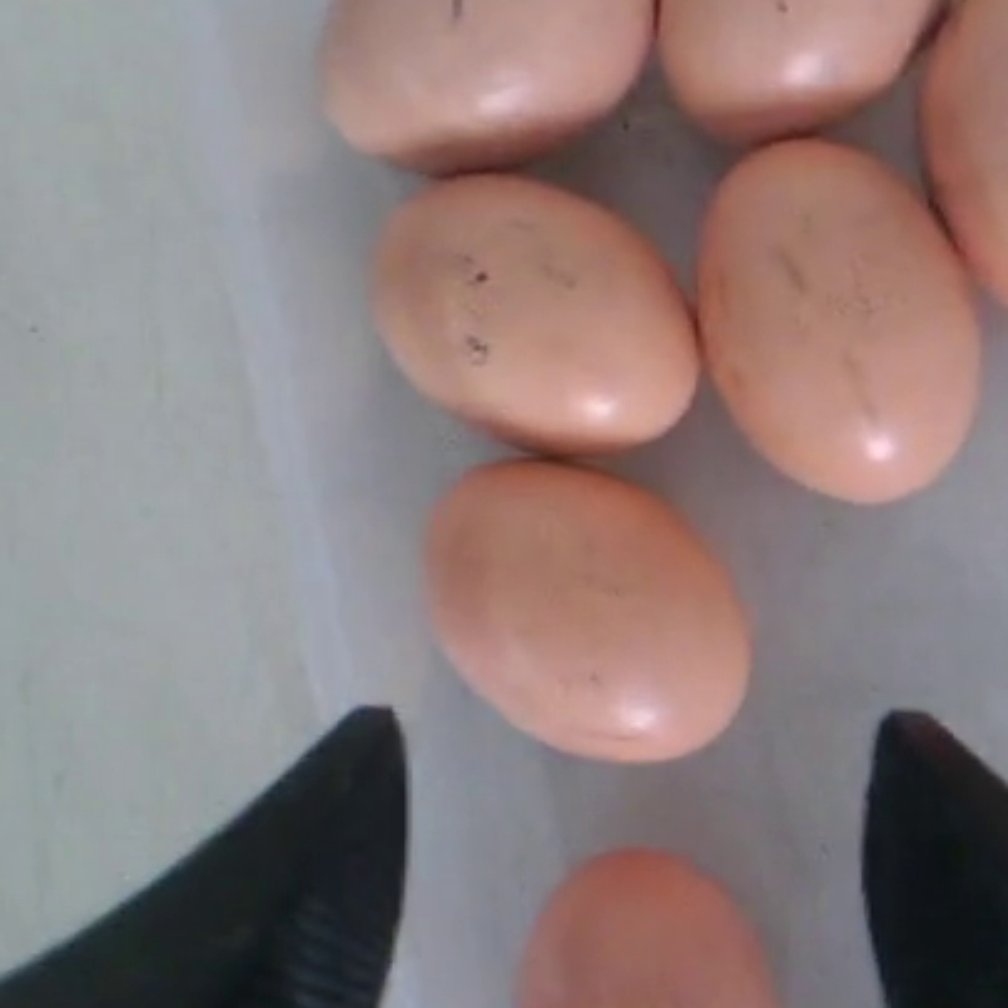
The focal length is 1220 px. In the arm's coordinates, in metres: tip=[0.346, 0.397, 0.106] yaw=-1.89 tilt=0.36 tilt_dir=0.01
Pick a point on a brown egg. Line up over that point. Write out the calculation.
Brown egg: pixel (644, 981)
Where the gripper would land: (692, 678)
Error right in the image ≈ -0.007 m
Error up in the image ≈ -0.043 m
Image right, in the arm's axes = (cos(yaw), sin(yaw)) = (cos(-1.89), sin(-1.89)) = (-0.314, -0.949)
Image up, in the arm's axes = (-sin(yaw), cos(yaw)) = (0.949, -0.314)
Move = error right * image right + error up * image up = -0.007 * (-0.314, -0.949) + (-0.043) * (0.949, -0.314) = (-0.039, 0.020) m
New position = tip + move = (0.346, 0.397) + (-0.039, 0.020) = (0.307, 0.417) m
Length of the move = sqrt((-0.039)^2 + 0.020^2) = 0.044 m
Lined up before moving (within 0.02 m)? 0.044 >= 0.02, so no
